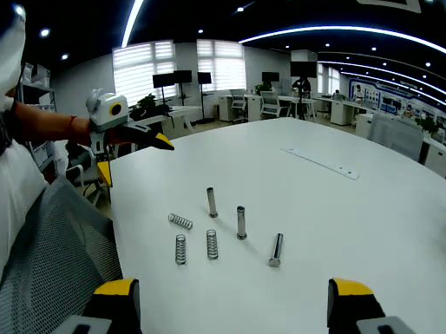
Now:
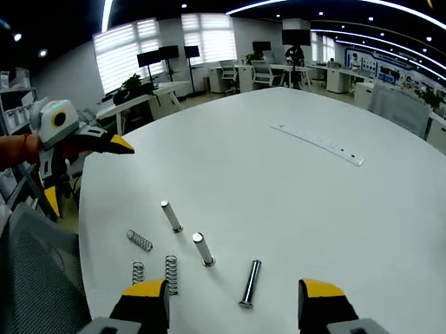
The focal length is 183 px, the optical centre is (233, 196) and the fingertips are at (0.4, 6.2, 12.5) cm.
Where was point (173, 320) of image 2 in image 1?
[214, 277]
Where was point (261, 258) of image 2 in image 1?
[283, 233]
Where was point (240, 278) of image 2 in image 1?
[267, 247]
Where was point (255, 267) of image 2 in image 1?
[279, 238]
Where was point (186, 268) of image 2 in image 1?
[223, 241]
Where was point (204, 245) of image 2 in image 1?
[243, 219]
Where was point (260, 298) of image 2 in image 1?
[285, 260]
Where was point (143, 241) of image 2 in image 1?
[184, 221]
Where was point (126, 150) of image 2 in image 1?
[167, 146]
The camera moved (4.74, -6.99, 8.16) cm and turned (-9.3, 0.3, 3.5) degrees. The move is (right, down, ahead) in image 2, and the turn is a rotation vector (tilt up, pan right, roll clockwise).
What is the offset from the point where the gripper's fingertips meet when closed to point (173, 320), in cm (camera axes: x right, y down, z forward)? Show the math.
Same point in image 1: (214, 277)
Lens distortion: too large to triangulate
Depth by eye ~ 17.2 cm
Right of the camera ~ -7.1 cm
Down from the camera ~ 14.6 cm
From the fingertips = (right, down, depth) - fingertips = (-7.1, 14.6, 17.2) - (0.4, 6.2, 12.5) = (-7.5, 8.4, 4.7) cm
Between the fingers? no
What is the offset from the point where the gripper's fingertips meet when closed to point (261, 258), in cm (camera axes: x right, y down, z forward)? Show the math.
Same point in image 1: (283, 233)
Lens distortion: small
With the camera's turn undone = (283, 233) rotated by (9.3, -0.3, -3.5) degrees = (282, 200)
Shift in y = 200 - 258 = -58 px
Pixels from centre = 200 - 196 = 4 px
Depth = (focal length * move down - pixels from centre * move ahead) / shift = (183 * (-6.99) - 4 * 8.16) / (-58) = (-1279.17 - 32.64) / (-58) = -1311.81 / (-58) = 22.6 cm
Right of the camera ~ 3.6 cm
Down from the camera ~ 8.0 cm
From the fingertips = (right, down, depth) - fingertips = (3.6, 8.0, 22.6) - (0.4, 6.2, 12.5) = (3.2, 1.8, 10.1) cm
Between the fingers? no
